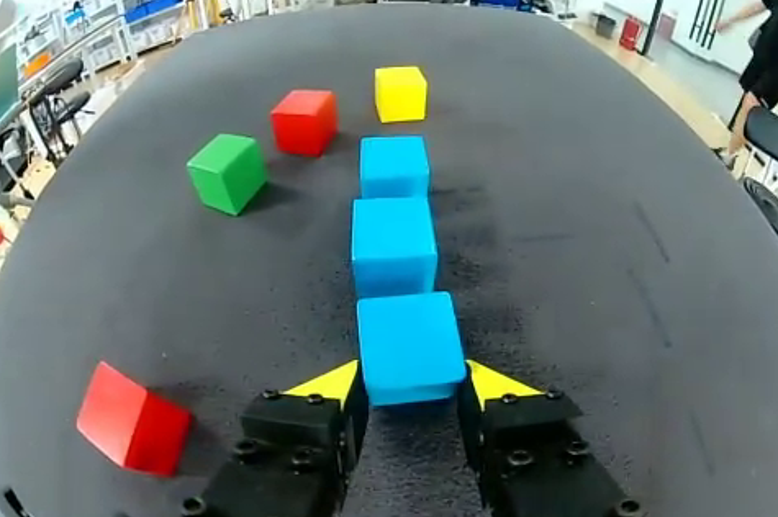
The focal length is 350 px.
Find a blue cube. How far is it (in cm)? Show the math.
Position in the image: (408, 344)
Edges: (359, 354), (461, 342)
Apparent size = sqrt((461 - 359)^2 + (354 - 342)^2) = 103 px
Actual size ≈ 2.9 cm
Depth = focal length * actual size / apparent size = 350 * 2.9 / 103 = 9.9 cm
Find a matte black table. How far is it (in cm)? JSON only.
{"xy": [628, 269], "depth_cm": 15.4}
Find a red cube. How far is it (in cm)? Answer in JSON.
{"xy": [302, 123], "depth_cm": 18.3}
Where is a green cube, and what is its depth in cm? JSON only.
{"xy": [230, 172], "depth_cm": 15.0}
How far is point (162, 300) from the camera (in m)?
0.127
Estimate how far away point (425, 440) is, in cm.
10.3
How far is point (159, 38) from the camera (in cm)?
268.3
